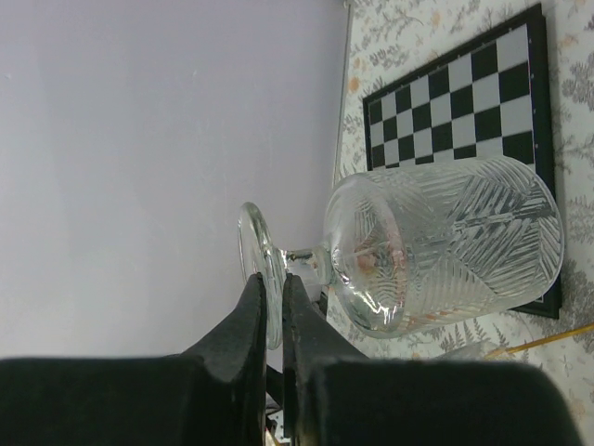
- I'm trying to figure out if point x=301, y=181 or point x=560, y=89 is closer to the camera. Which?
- point x=560, y=89
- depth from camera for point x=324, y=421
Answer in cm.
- 3.3 cm
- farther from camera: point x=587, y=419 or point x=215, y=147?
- point x=215, y=147
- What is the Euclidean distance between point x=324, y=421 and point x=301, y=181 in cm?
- 87.9 cm
